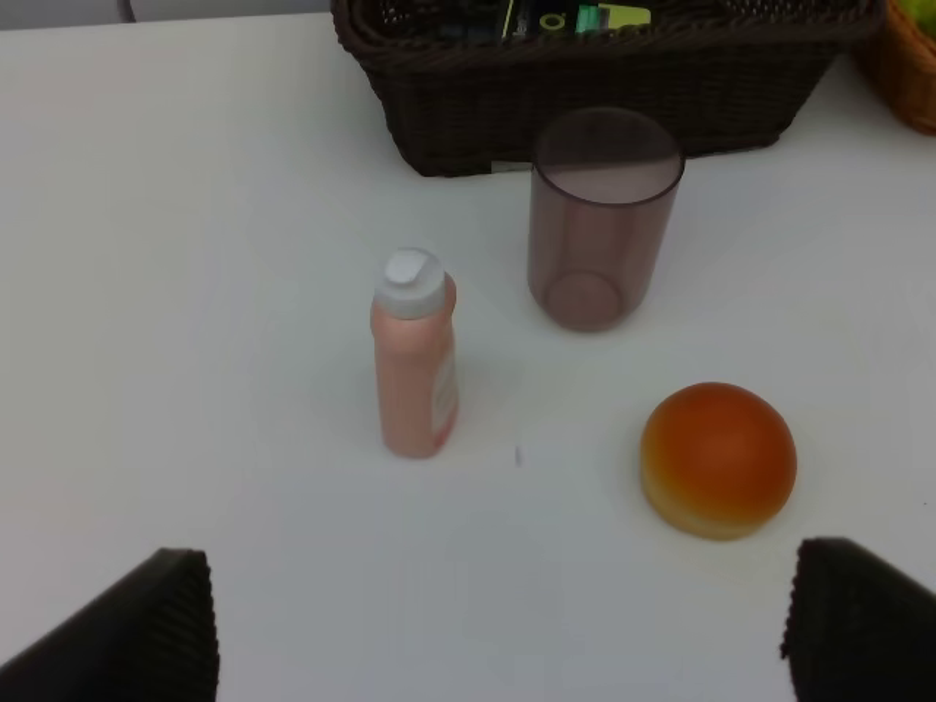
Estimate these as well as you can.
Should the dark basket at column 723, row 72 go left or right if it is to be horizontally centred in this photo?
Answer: left
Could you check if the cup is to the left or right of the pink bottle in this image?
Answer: right
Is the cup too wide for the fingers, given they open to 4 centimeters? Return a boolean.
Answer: true
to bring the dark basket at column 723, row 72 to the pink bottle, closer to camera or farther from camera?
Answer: closer
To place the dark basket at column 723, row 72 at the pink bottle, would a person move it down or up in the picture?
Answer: down
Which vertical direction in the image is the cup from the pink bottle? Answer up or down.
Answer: up
